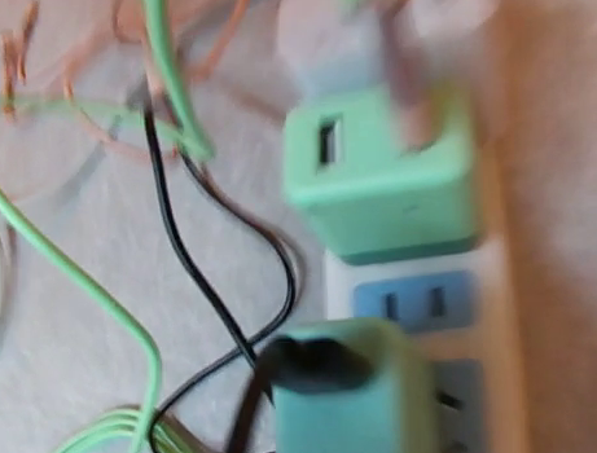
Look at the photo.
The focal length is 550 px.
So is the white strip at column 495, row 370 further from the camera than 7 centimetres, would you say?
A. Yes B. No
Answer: A.
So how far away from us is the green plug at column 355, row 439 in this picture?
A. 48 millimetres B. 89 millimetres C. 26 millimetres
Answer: B.
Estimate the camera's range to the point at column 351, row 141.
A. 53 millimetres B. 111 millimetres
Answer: B.
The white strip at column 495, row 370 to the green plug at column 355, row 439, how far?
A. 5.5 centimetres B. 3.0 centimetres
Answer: A.
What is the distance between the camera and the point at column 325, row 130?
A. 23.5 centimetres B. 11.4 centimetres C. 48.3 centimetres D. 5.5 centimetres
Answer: B.
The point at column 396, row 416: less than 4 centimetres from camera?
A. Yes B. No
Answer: B.
